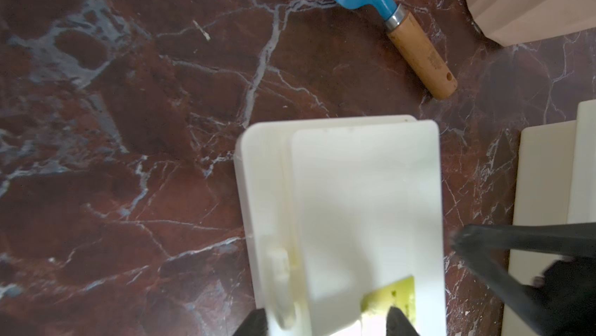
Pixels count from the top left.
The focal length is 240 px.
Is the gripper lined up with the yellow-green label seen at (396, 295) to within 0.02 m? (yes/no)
no

